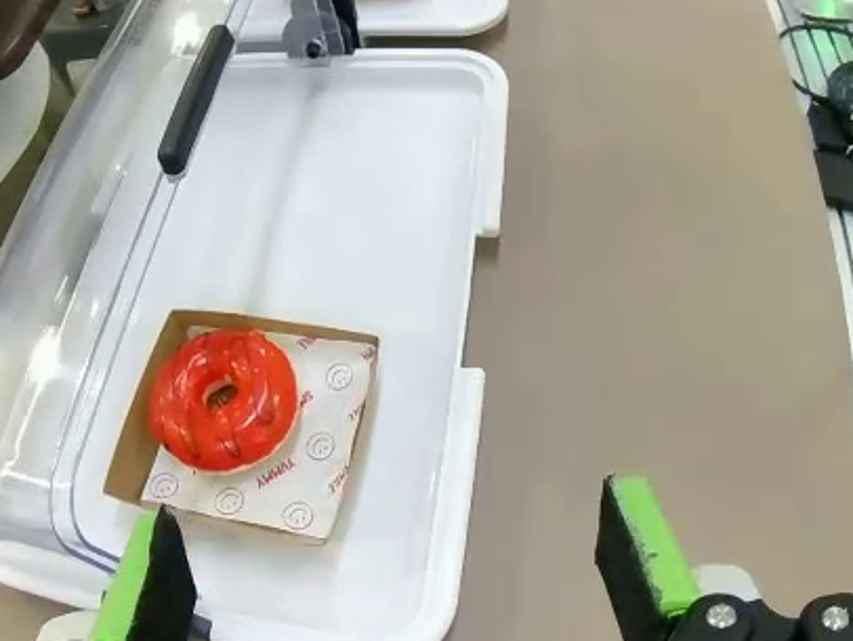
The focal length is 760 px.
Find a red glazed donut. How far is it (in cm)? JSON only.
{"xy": [225, 396], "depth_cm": 46.7}
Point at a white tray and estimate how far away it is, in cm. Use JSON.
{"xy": [356, 171], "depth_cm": 56.5}
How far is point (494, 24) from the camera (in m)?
0.606
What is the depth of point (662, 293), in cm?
47.1
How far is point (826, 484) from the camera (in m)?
0.381
